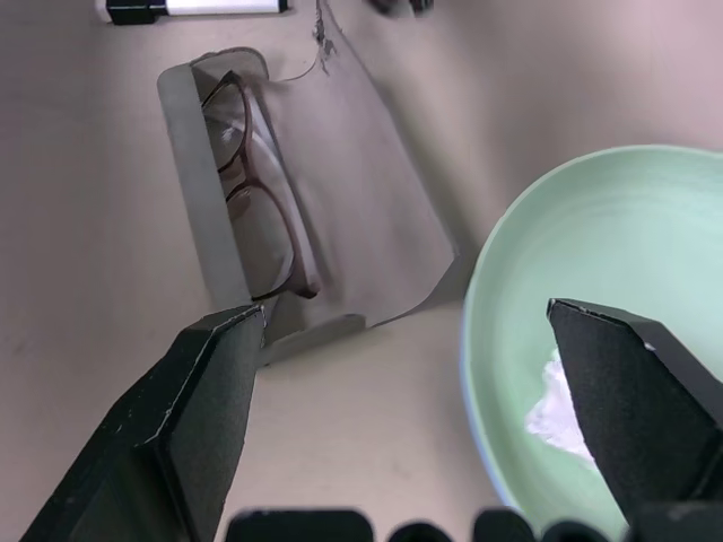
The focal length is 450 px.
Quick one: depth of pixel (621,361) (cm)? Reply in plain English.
Looks like 7.3 centimeters.
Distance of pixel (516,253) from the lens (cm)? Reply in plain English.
Approximately 16.2 centimeters.
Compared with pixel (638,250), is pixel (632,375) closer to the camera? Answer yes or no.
yes
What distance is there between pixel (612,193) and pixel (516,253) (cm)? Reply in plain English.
That's roughly 5.3 centimeters.
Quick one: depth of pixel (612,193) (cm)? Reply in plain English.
Estimated at 17.7 centimeters.
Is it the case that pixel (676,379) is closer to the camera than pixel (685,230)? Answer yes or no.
yes
